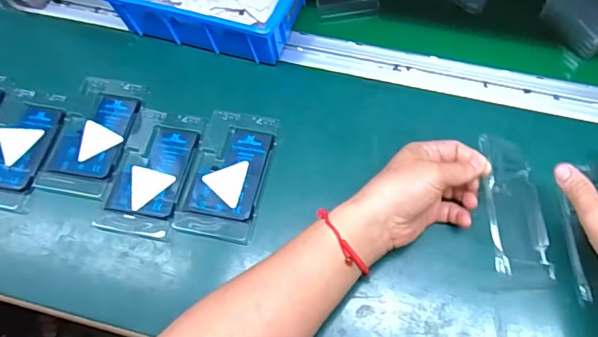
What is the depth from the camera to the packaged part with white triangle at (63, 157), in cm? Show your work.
Edges: (121, 82), (66, 194)
Physical size across the line of sight: about 12.8 cm
Size in the image = sqrt((121 - 66)^2 + (194 - 82)^2) = 125 px
Focal length: about 480 px
Distance from the camera = focal length * physical size / size in the image = 480 * 12.8 / 125 = 49.2 cm
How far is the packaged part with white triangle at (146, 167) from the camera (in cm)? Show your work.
Edges: (166, 120), (120, 233)
Physical size across the line of sight: about 12.2 cm
Size in the image = sqrt((166 - 120)^2 + (233 - 120)^2) = 122 px
Distance from the camera = focal length * physical size / size in the image = 480 * 12.2 / 122 = 48.0 cm
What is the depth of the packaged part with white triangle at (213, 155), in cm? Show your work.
Edges: (242, 114), (209, 238)
Physical size across the line of sight: about 12.6 cm
Size in the image = sqrt((242 - 209)^2 + (238 - 114)^2) = 128 px
Distance from the camera = focal length * physical size / size in the image = 480 * 12.6 / 128 = 47.2 cm
